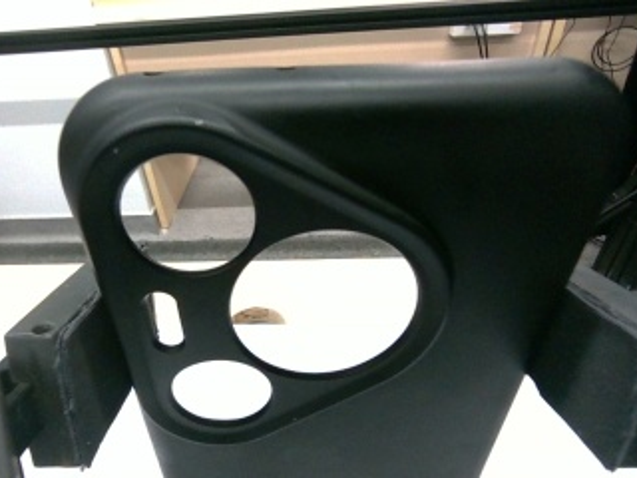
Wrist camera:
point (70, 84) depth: 1189 millimetres
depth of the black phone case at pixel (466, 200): 64 millimetres
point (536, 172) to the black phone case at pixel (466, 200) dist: 10 millimetres
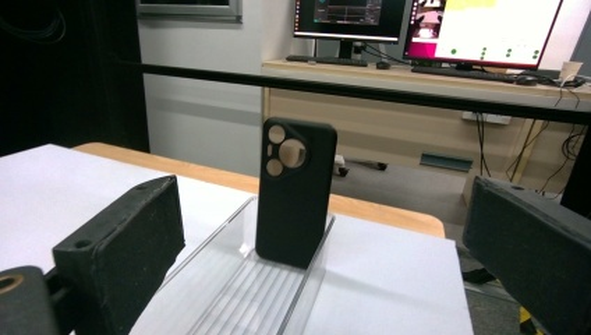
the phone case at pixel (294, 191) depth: 316 millimetres
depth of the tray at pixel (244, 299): 301 millimetres
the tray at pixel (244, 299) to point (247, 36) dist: 1390 millimetres
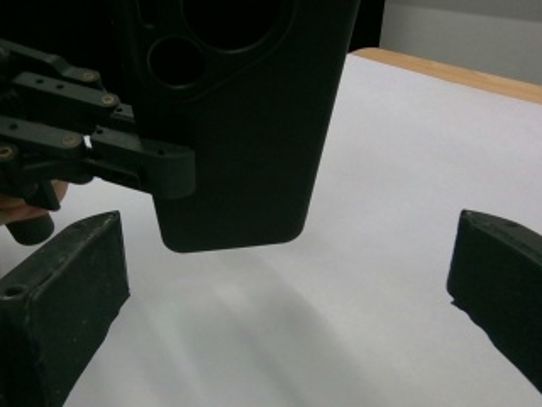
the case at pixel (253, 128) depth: 137 millimetres
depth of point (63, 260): 67 millimetres
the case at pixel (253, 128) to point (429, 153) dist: 251 millimetres
